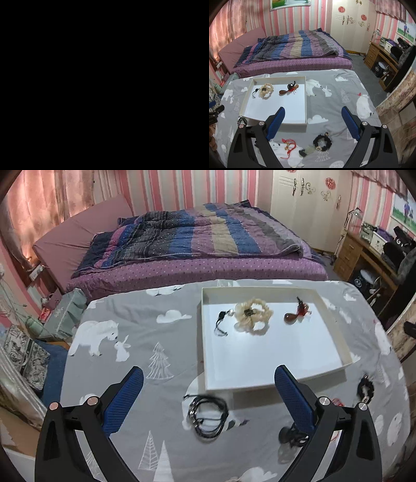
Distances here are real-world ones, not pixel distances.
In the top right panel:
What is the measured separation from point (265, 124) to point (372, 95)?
5.774ft

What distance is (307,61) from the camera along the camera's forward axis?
1.039 meters

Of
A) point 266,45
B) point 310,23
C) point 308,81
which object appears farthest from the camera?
point 310,23

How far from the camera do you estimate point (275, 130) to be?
74 millimetres

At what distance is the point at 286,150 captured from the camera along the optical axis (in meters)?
0.207

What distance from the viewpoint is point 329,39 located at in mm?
1542

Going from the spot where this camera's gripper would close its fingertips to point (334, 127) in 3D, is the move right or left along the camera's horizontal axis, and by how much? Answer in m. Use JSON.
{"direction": "right", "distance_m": 0.083}

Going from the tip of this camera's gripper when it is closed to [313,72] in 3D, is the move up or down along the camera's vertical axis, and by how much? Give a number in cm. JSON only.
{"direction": "up", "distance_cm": 10.8}

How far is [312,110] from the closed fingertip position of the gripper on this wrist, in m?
0.207

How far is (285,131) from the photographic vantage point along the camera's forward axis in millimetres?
259

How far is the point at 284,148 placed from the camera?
8.29 inches

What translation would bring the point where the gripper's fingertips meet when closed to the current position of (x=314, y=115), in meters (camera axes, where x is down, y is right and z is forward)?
(0.088, 0.006, 0.181)

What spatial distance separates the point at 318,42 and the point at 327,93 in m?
1.279

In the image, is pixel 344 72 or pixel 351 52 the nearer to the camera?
pixel 344 72

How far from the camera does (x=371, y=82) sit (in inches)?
58.93

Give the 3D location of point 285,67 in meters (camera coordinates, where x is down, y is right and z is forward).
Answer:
(-0.242, -0.370, 1.034)

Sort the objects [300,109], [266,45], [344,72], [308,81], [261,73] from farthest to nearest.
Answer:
[266,45] > [261,73] > [344,72] > [308,81] > [300,109]

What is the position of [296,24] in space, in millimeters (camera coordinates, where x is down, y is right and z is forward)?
(-2021, -547, 2092)

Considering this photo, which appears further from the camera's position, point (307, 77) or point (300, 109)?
point (307, 77)

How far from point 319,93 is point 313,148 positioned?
0.250 meters

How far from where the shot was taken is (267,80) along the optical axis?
400 mm

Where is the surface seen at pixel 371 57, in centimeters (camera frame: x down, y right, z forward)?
(-77.3, 162.6, 167.4)

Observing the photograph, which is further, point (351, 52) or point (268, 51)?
point (351, 52)

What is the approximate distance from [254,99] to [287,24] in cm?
276.4

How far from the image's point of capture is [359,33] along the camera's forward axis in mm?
1829

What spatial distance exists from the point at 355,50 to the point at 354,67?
0.982 m

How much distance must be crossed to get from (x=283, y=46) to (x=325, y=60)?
837mm
